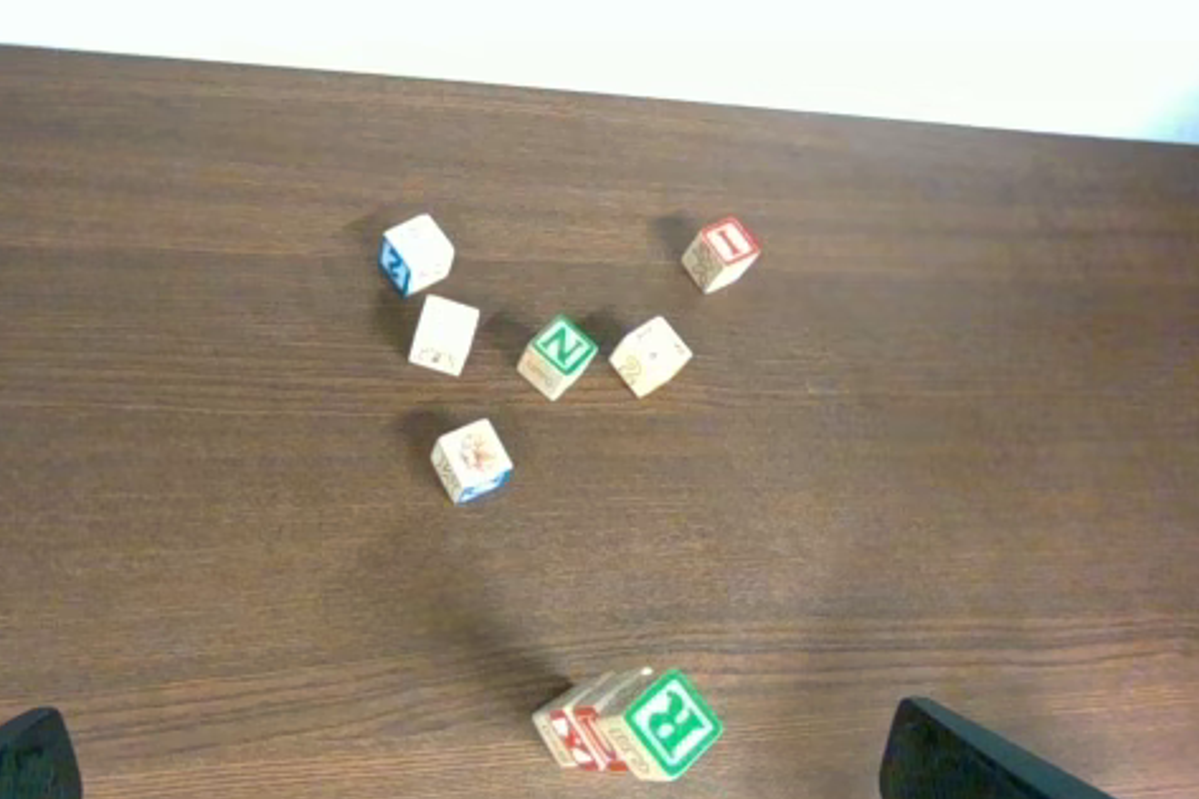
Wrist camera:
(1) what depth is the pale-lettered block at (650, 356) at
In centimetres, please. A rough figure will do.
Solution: 47 centimetres
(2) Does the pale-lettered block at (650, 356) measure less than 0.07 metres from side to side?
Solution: yep
